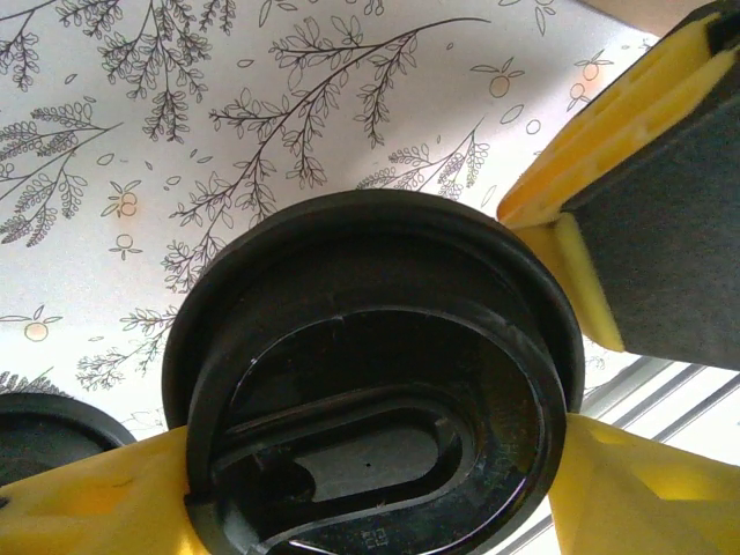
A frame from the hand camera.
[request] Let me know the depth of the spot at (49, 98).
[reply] 6.0 inches
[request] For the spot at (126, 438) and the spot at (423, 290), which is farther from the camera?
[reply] the spot at (126, 438)
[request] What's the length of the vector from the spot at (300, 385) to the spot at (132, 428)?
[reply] 6.4 inches
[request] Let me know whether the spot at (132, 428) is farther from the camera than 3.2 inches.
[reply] yes
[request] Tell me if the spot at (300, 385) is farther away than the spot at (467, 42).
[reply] no
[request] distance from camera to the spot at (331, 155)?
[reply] 6.9 inches
